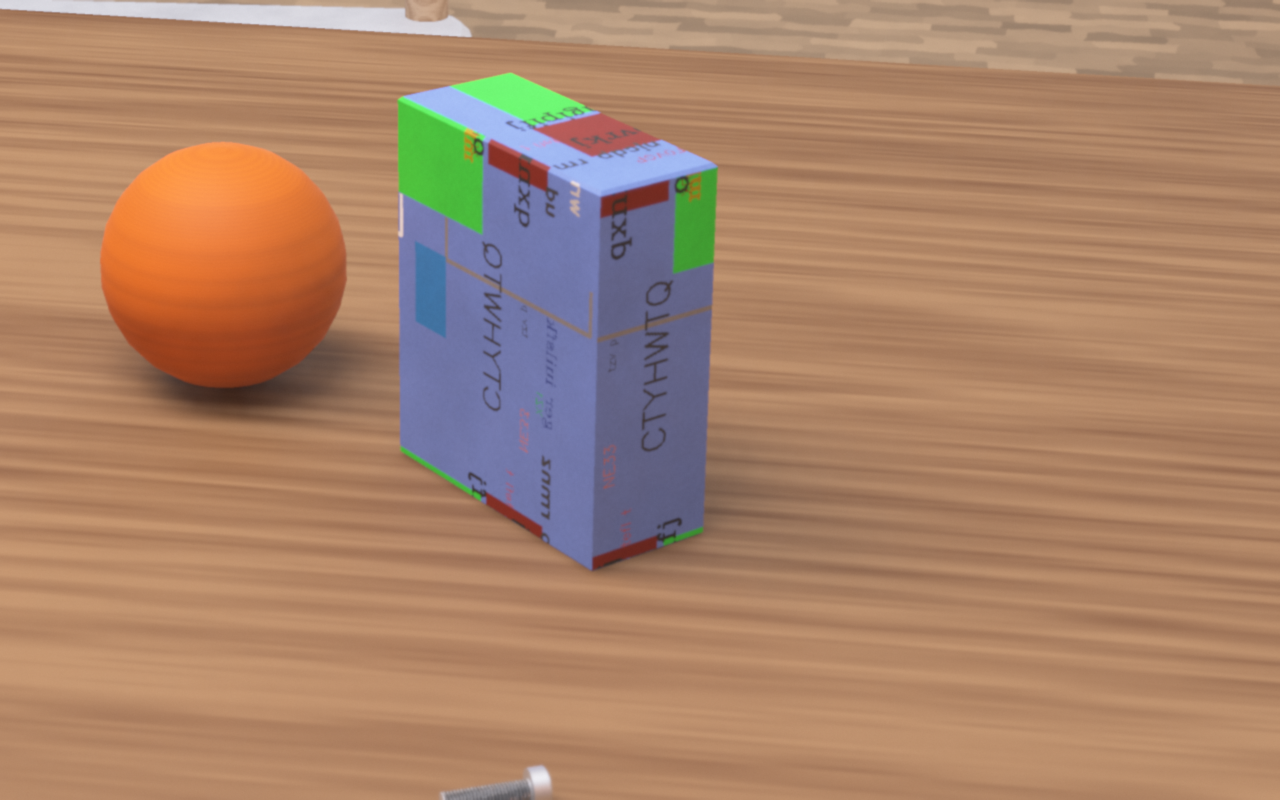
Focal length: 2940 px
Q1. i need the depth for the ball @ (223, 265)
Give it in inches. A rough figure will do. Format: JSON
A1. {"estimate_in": 26}

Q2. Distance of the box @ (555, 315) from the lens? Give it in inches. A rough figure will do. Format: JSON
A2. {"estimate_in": 24}

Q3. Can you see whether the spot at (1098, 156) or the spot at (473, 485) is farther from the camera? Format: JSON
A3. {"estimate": "spot at (1098, 156)"}

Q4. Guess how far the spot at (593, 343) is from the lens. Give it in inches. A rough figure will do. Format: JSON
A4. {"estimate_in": 23}

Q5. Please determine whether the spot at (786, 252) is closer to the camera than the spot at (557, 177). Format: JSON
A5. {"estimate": false}

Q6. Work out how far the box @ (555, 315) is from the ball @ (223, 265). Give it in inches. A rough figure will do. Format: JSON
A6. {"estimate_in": 4}

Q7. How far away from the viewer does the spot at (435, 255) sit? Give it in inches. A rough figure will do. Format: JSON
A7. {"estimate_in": 25}

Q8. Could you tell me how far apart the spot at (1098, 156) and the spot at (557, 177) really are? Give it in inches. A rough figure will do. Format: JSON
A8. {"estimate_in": 12}

